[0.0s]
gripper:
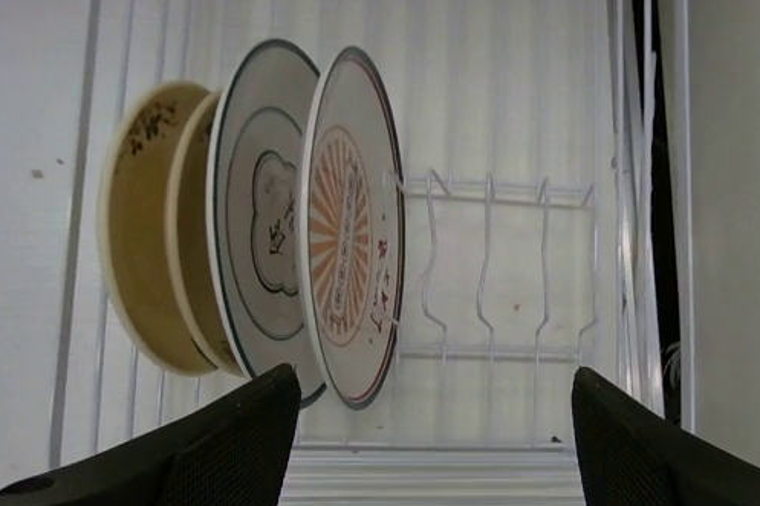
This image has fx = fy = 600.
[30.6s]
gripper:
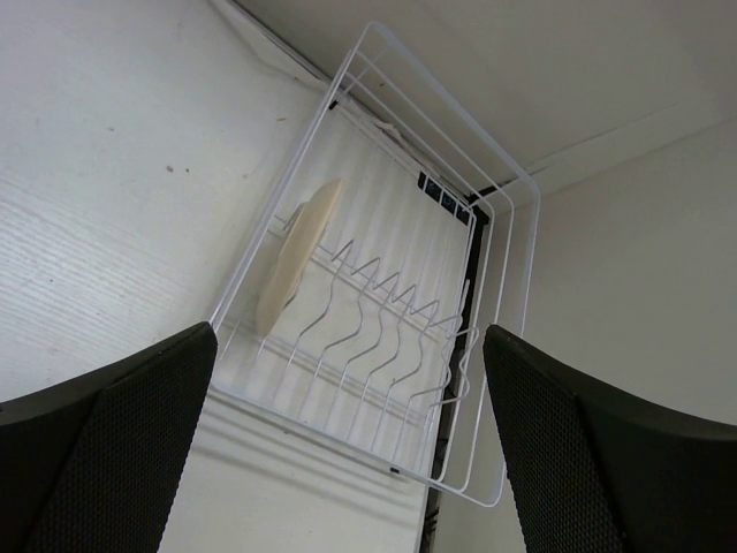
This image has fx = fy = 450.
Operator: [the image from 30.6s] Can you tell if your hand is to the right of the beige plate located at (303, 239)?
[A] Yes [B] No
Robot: A
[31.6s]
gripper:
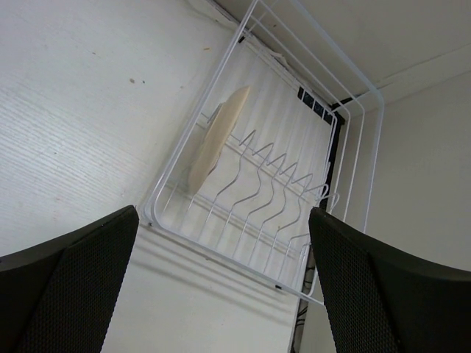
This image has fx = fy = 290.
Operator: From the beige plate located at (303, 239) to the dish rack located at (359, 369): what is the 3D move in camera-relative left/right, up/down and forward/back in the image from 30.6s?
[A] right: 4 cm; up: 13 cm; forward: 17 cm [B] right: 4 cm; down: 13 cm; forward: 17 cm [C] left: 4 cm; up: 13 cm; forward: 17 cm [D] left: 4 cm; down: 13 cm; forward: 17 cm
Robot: B
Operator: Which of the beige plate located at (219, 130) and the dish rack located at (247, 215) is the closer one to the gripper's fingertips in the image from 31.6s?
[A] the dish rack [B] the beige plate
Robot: B
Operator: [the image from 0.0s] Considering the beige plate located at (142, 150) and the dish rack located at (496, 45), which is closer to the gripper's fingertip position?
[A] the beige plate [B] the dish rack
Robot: A
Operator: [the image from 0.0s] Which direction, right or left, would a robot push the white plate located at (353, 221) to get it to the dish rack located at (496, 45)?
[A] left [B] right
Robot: B
